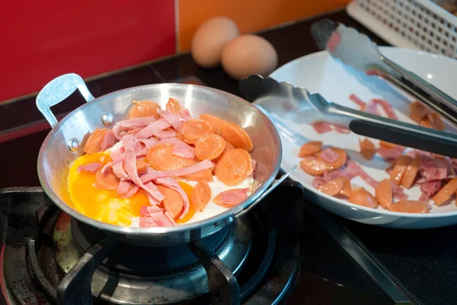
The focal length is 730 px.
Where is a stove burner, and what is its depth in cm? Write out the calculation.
Position in the image: (152, 261)
Edges: (58, 263), (242, 264)
Span in pixels = √((242 - 58)² + (264 - 263)²) = 184 px
Actual span ≈ 12.2 cm
Distance = focal length × actual span / span in pixels = 730 × 12.2 / 184 = 48.4 cm
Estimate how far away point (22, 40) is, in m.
0.609
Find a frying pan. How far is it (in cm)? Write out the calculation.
Position in the image: (114, 112)
Edges: (46, 137), (279, 162)
Span in pixels = √((279 - 46)² + (162 - 137)²) = 234 px
Actual span ≈ 16.4 cm
Distance = focal length × actual span / span in pixels = 730 × 16.4 / 234 = 51.2 cm
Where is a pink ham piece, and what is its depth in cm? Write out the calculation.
Position in the image: (177, 171)
Edges: (141, 178), (213, 164)
Span in pixels = √((213 - 141)² + (178 - 164)²) = 73 px
Actual span ≈ 5.0 cm
Distance = focal length × actual span / span in pixels = 730 × 5.0 / 73 = 50.0 cm
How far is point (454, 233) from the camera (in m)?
0.557
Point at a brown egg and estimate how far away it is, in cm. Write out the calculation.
Position in the image: (248, 56)
Edges: (222, 58), (277, 55)
Span in pixels = √((277 - 222)² + (58 - 55)²) = 55 px
Actual span ≈ 5.0 cm
Distance = focal length × actual span / span in pixels = 730 × 5.0 / 55 = 66.4 cm
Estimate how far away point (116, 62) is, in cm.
68.2
